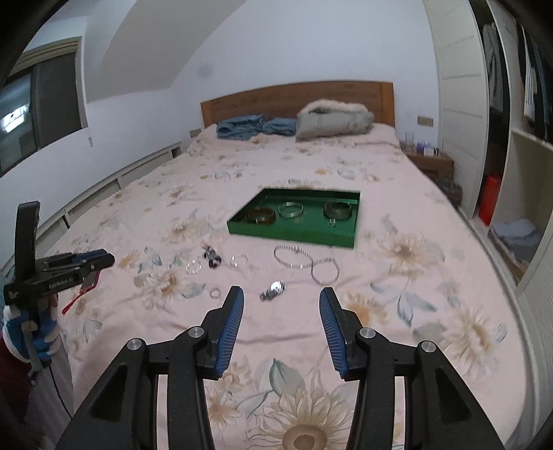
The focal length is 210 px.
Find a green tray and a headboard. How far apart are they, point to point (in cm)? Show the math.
Green tray: pixel (304, 232), depth ≈ 43.9 cm
Headboard: pixel (281, 100), depth ≈ 164.9 cm
Offset in the image plane ≈ 120.9 cm
Depth offset = 164.9 − 43.9 = 121.0 cm
Total distance = √(offset in the image plane² + depth offset²) = √(120.9² + 121.0²) = 171.0 cm
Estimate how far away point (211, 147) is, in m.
1.593
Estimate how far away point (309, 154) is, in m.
1.082
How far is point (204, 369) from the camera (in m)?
0.062
